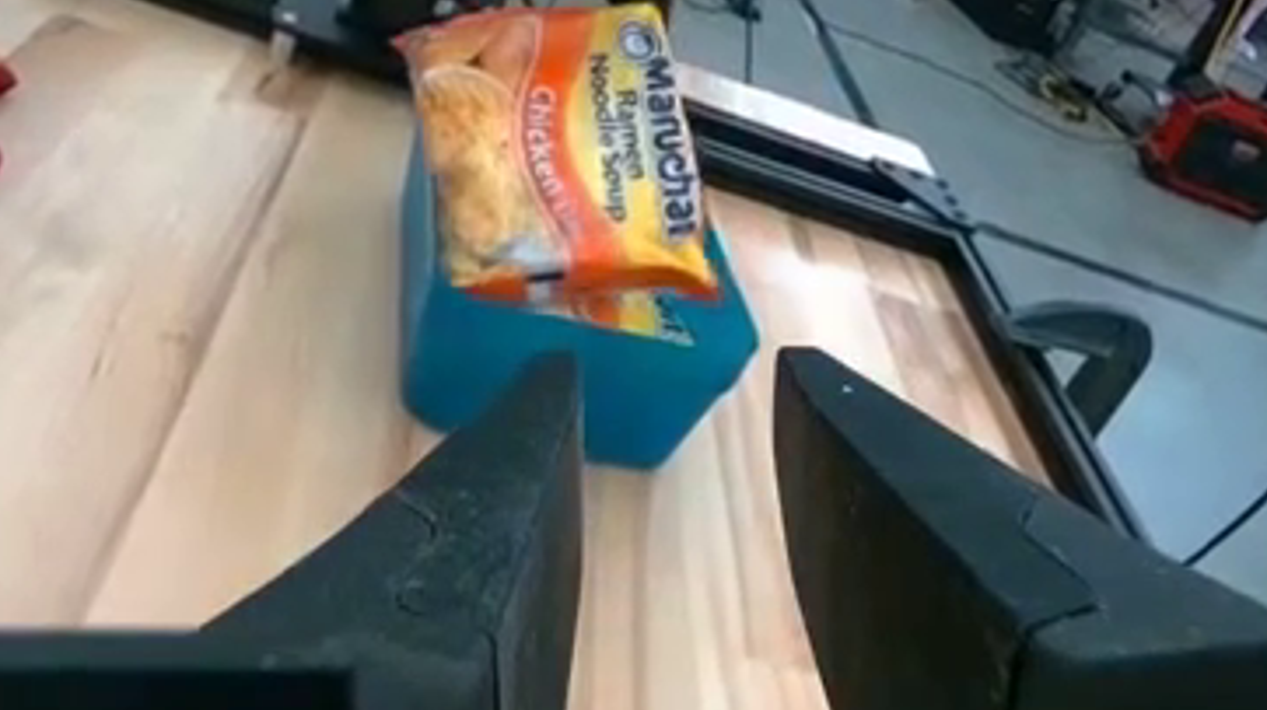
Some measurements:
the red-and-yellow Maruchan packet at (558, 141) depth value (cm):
42
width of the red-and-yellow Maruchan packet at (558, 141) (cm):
10
